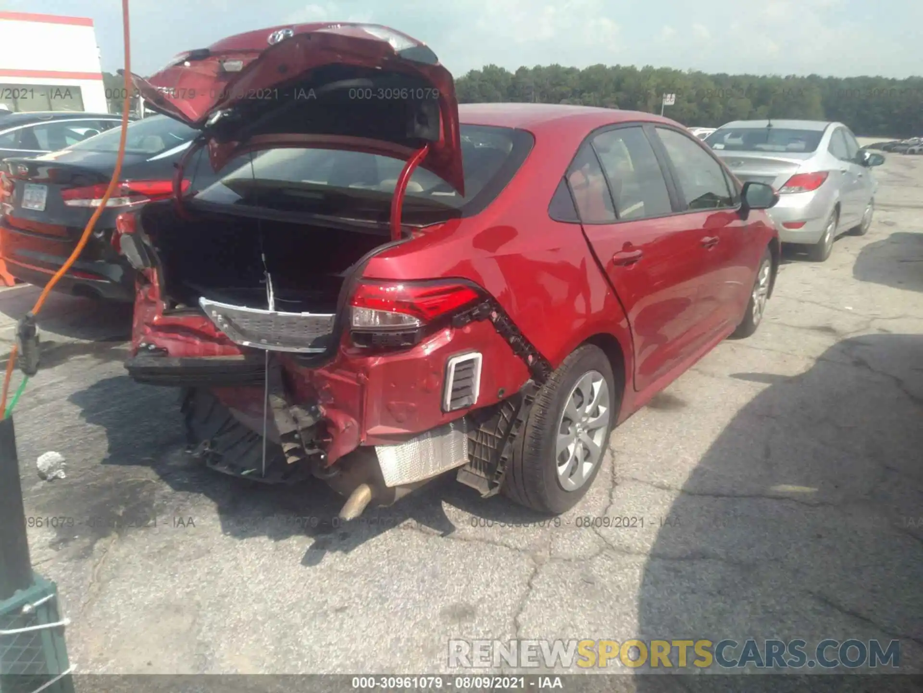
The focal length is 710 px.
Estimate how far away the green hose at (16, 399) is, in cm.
180.8
